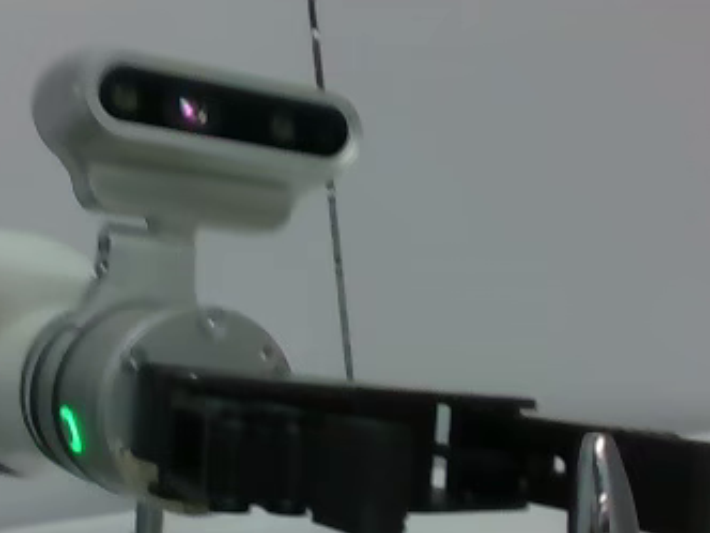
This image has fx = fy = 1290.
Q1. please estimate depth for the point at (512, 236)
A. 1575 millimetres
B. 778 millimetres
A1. B

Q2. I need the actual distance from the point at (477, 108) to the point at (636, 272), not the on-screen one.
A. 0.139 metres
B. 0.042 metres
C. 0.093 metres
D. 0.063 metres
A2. A

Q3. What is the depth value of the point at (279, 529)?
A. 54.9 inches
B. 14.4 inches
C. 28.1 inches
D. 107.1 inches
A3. C

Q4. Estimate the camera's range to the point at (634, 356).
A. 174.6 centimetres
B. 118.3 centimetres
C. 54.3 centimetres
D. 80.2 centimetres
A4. D

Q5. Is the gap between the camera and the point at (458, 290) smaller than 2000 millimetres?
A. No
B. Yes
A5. B

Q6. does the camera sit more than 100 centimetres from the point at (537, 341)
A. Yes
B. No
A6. B

